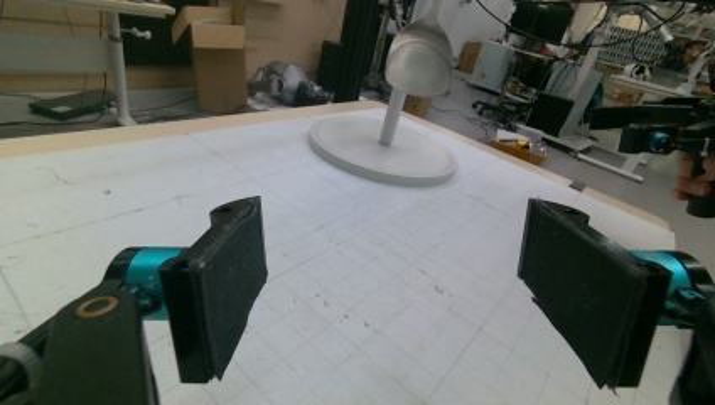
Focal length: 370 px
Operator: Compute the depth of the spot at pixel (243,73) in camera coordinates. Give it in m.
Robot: Around 2.19 metres
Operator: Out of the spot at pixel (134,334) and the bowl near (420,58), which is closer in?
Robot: The spot at pixel (134,334)
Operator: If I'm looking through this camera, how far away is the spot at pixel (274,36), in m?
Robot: Around 2.91 metres
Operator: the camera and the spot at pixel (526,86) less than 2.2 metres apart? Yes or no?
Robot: No
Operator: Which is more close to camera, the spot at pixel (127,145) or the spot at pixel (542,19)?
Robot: The spot at pixel (127,145)
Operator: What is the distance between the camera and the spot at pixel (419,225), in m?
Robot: Around 0.36 metres
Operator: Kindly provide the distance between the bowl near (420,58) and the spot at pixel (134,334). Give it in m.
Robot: Around 0.44 metres
